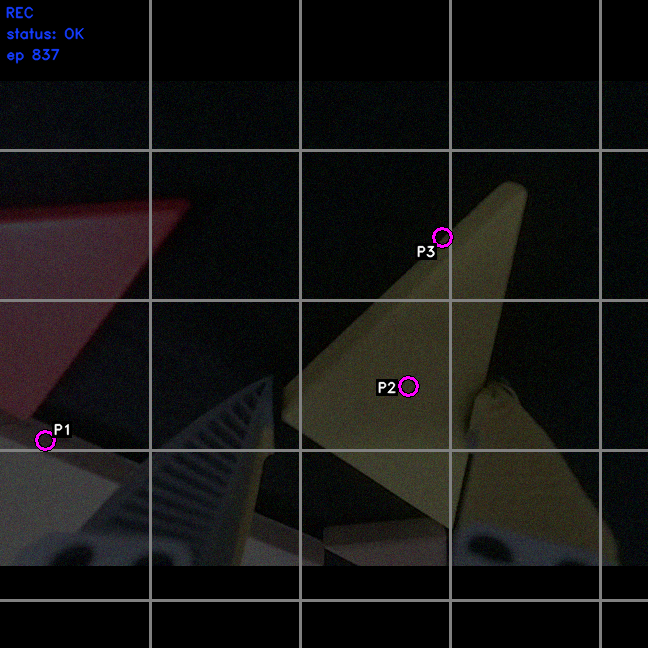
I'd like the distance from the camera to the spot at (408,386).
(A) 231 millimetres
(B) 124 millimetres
(B) 124 millimetres
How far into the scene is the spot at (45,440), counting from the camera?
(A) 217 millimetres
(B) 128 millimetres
(B) 128 millimetres
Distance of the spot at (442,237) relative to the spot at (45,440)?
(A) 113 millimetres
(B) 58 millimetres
(A) 113 millimetres
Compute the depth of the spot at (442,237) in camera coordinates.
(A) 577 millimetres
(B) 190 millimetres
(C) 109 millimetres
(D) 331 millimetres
(C) 109 millimetres
